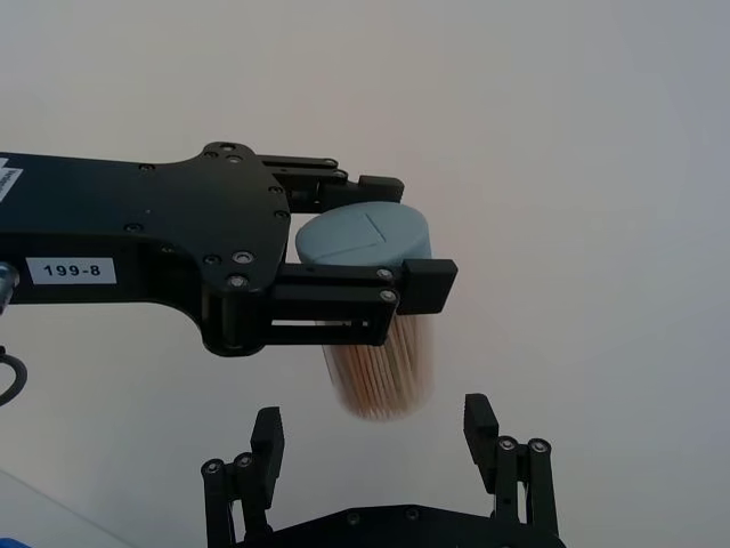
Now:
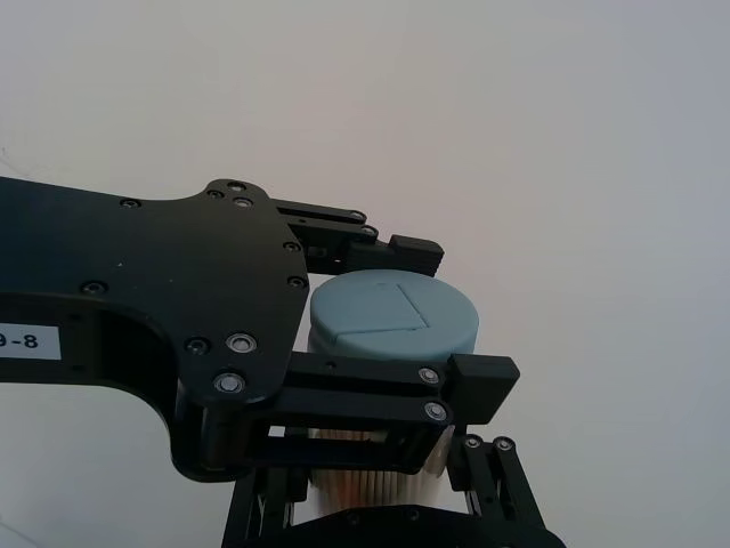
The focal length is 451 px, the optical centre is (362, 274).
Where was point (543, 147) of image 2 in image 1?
[547, 135]
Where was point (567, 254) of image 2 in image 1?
[577, 236]
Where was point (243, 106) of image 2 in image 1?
[261, 120]
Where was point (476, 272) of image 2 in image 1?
[489, 260]
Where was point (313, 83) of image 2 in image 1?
[323, 93]
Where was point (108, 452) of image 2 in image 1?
[162, 448]
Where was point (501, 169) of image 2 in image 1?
[507, 160]
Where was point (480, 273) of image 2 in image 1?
[494, 261]
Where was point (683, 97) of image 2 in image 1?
[683, 74]
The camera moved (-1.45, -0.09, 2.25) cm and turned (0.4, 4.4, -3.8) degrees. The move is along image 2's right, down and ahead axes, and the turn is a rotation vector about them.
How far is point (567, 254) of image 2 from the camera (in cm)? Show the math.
In image 1: (577, 236)
Lens distortion: small
Corrected for the turn = (577, 236) rotated by (-0.4, -4.4, 3.8) degrees = (538, 253)
Disparity in x = 538 − 567 = -29 px
Pixels from centre = 538 − 362 = 176 px
Depth = (focal length × move right − pixels from centre × move ahead) ÷ disparity = (451 × (-1.45) − 176 × 2.25) ÷ (-29) = (-653.95 − 396) ÷ (-29) = -1049.95 ÷ (-29) = 36.2 cm
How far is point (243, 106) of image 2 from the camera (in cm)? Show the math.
In image 1: (261, 120)
Lens distortion: small
Corrected for the turn = (261, 120) rotated by (-0.4, -4.4, 3.8) degrees = (235, 113)
Disparity in x = 235 − 243 = -8 px, too small to triangulate
Estimated depth ≈ 43.4 cm
